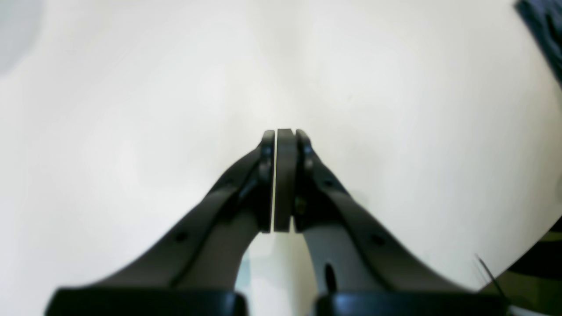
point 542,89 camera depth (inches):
11.0
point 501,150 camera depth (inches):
10.0
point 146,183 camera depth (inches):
7.0
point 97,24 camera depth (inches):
7.3
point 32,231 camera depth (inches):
6.2
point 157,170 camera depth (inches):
7.1
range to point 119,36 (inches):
7.4
